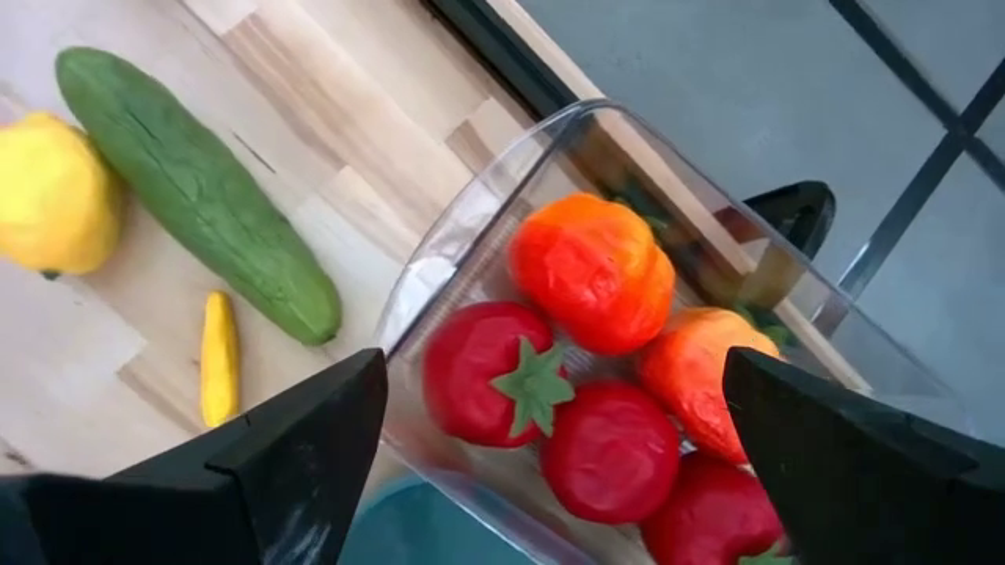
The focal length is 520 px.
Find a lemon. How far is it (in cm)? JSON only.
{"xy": [60, 190], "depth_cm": 20.9}
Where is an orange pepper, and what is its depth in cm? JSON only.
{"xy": [591, 269], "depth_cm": 21.8}
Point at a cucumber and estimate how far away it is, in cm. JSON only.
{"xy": [193, 185], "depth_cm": 22.4}
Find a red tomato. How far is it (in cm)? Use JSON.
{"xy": [608, 454], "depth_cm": 23.0}
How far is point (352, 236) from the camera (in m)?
0.27
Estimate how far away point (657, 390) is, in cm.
24.7
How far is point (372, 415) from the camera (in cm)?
9.8
